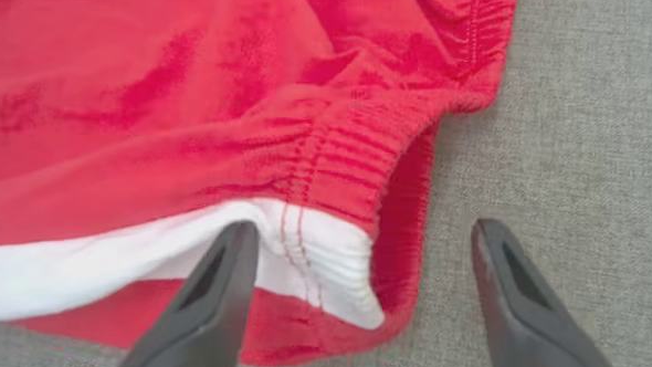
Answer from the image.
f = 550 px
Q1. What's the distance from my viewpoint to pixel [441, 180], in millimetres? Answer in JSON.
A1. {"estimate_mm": 163}

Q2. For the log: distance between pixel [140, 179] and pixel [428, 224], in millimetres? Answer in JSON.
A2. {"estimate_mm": 83}

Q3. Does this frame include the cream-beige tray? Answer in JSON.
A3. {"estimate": false}

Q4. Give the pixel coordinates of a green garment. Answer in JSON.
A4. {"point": null}

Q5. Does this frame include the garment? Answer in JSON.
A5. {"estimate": true}

